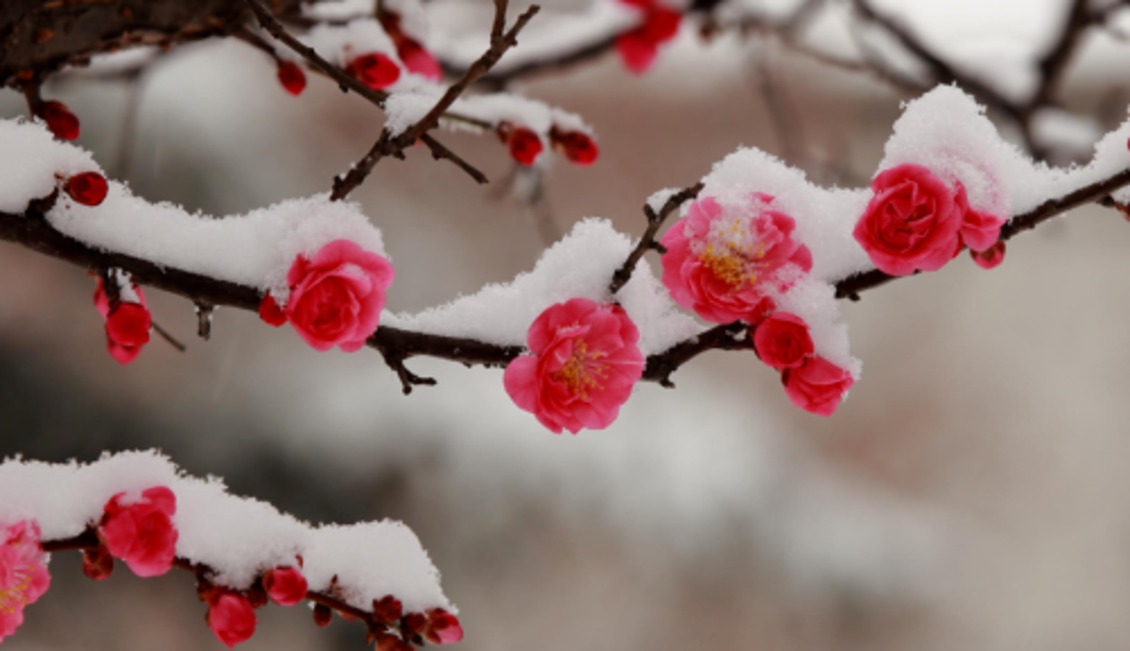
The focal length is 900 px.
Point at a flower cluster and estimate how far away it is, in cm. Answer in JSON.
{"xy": [749, 285], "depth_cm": 16.6}
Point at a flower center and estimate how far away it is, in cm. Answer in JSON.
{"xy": [733, 261], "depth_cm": 16.4}
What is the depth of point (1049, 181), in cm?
17.1
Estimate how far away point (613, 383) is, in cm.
16.3
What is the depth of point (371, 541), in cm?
19.5
